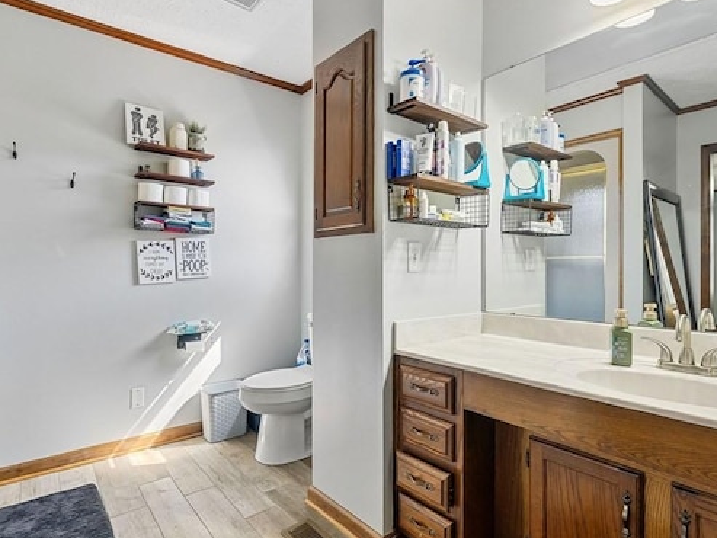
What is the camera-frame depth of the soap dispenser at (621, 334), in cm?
153.0
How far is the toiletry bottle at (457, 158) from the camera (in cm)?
185.4
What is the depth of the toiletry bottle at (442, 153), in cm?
178.2
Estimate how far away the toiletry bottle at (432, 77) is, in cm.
176.2
